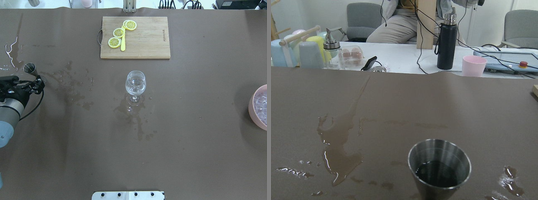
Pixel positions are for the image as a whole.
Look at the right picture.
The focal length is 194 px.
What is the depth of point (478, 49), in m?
1.118
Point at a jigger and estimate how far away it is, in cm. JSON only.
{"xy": [440, 168], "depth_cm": 16.8}
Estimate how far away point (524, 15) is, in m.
1.781
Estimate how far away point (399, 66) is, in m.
0.896
